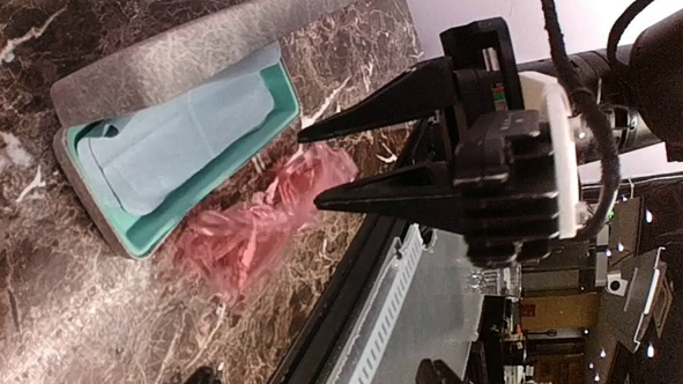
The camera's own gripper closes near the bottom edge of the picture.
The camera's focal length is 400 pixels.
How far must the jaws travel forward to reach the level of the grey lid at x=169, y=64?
1.5 inches.
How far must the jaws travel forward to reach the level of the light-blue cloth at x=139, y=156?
3.9 inches.
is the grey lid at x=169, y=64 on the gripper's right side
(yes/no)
No.
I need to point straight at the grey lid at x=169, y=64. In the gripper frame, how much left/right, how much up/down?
Left: 1.6 inches, up: 2.9 inches.
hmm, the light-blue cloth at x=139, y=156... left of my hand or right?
Left.
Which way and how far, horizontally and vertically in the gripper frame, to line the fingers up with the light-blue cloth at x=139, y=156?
Left: 3.3 inches, up: 0.9 inches.
